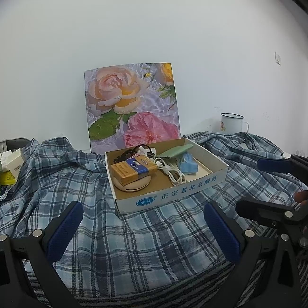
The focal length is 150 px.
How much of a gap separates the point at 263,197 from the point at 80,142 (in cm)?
58.6

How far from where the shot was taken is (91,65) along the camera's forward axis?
1.355 feet

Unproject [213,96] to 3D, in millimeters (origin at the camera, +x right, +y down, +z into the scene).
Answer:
(272, -264, 589)

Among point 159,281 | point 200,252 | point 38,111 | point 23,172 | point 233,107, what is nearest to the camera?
point 159,281

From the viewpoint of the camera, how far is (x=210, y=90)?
57.6 cm

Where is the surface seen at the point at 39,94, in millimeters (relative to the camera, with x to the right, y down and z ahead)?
(-416, -231, 384)

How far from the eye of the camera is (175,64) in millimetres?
496

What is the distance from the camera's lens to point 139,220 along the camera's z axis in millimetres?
207

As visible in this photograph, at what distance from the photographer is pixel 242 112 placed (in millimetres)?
668

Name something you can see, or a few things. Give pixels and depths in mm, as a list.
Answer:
- plaid shirt (134,246): 163 mm
- cardboard box (169,191): 233 mm

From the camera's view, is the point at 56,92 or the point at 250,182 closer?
the point at 250,182

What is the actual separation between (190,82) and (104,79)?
34.0cm

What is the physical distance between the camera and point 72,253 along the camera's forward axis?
13.5 centimetres

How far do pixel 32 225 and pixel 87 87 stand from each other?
0.42 meters

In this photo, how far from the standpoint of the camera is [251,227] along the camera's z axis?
167 mm

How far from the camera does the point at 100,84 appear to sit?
413 mm

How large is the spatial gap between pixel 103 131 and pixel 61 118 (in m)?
0.19

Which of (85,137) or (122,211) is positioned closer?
(122,211)
